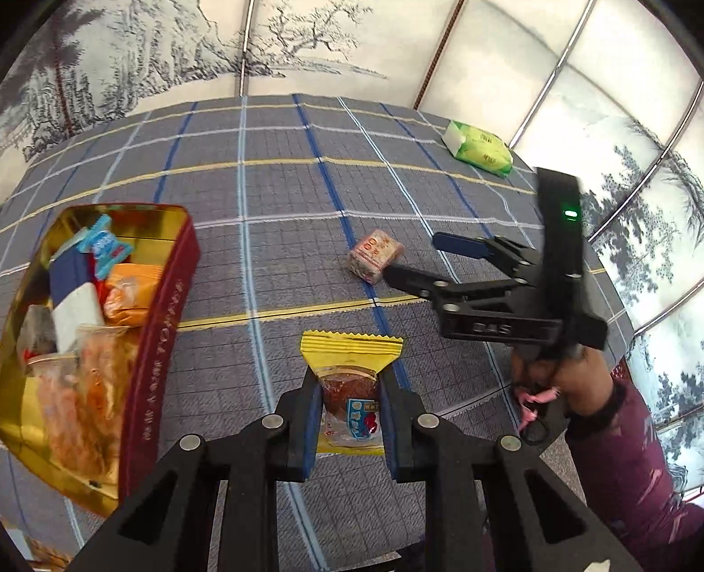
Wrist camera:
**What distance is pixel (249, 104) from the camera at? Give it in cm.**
Pixel (249, 104) sits about 42.0cm away.

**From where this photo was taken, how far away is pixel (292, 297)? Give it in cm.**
About 22.4cm from the camera.

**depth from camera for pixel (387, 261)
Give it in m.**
Roughly 0.241m from the viewpoint.

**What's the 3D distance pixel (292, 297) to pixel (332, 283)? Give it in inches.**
approx 1.5in

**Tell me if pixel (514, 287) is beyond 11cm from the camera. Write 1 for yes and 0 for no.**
1

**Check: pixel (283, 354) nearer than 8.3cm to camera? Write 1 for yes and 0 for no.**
0

